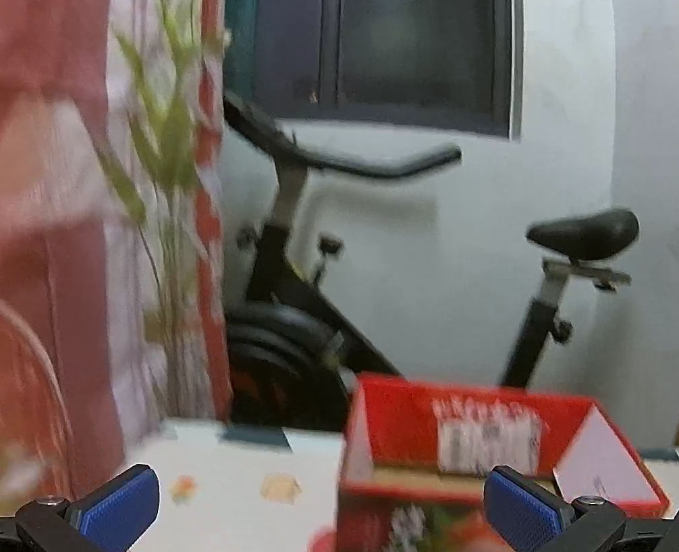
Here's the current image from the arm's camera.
Prompt: Check which of pixel (x=503, y=133) and pixel (x=295, y=374) is farther from the camera.
Response: pixel (x=503, y=133)

Prompt: Quick one: depth of pixel (x=644, y=94) in inches? Spell it out.
Response: thirty-nine inches

Prompt: camera to pixel (x=410, y=44) distance pls
Report lengths in inches. Spell it out.
Response: fifty-three inches

Prompt: Find the depth of pixel (x=69, y=342). Report lengths in inches. Spell it out.
Response: eighteen inches

Prompt: Please report the distance between the lens and pixel (x=447, y=397). Report lengths in inches. Spell it out.
Response: twenty-three inches

